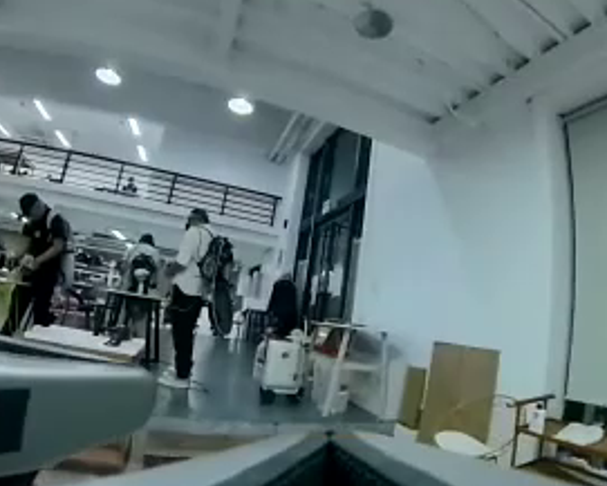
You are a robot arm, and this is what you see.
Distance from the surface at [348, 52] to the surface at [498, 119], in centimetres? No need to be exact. Close to 123 cm.
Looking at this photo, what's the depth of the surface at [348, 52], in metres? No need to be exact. Approximately 2.26 m.
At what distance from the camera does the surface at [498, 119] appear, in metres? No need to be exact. 2.27 m.
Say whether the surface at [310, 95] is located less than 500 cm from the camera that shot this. yep
